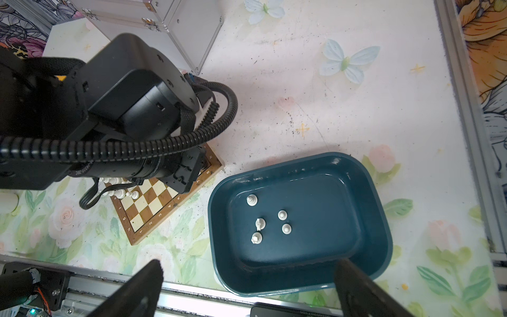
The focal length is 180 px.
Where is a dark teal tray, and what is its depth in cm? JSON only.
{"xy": [329, 197], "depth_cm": 30.8}
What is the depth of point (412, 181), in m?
0.290
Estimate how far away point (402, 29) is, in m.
0.350
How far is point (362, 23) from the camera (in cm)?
37.1
